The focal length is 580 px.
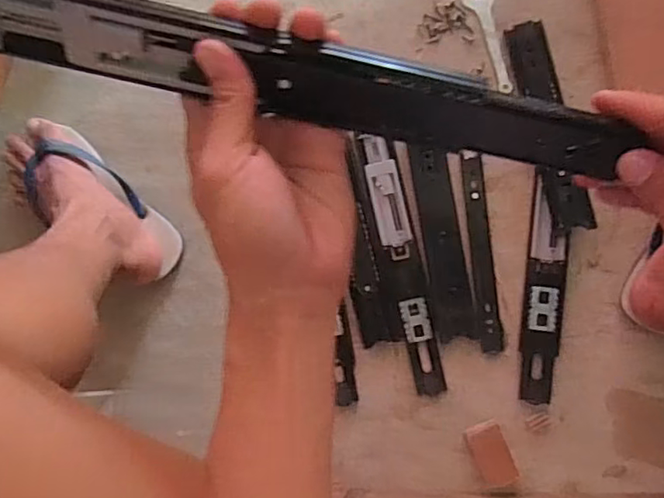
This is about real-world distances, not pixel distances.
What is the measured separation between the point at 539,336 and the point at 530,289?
0.173 ft

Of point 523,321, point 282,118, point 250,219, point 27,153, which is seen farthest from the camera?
point 27,153

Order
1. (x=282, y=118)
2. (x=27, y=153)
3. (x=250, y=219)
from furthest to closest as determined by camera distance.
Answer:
(x=27, y=153) → (x=282, y=118) → (x=250, y=219)

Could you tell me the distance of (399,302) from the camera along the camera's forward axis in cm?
67.1

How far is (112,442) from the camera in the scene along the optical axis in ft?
0.99

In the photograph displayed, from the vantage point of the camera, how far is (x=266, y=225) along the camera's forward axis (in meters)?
0.27

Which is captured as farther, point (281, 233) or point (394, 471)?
point (394, 471)

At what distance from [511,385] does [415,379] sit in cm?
10.8

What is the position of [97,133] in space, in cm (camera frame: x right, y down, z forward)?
(-30.7, -15.2, 77.9)

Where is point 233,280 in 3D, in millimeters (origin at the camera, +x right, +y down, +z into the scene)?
(-47, 15, 283)

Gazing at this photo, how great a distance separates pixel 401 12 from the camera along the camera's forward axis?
0.70 meters

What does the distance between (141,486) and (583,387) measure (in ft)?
1.67

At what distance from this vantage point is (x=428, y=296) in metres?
0.67

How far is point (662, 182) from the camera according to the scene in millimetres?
264

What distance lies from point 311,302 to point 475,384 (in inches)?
16.66

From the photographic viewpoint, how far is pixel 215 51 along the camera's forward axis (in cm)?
26.6

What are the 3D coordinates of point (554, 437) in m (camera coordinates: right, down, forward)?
(0.250, 0.212, 0.642)

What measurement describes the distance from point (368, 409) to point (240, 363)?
42.1 centimetres

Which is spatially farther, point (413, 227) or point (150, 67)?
point (413, 227)

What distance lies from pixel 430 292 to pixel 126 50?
46.4 cm

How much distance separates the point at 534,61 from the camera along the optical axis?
0.65 meters

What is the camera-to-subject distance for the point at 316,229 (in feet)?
0.94

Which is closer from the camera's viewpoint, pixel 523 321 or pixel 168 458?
pixel 168 458
